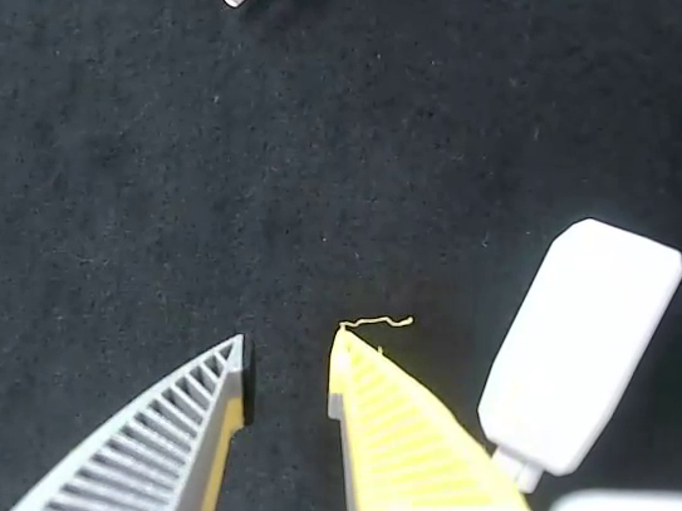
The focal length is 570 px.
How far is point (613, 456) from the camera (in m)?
0.130
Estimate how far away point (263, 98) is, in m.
0.165
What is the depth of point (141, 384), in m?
0.156
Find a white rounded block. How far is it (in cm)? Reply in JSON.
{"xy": [578, 342], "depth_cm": 11.3}
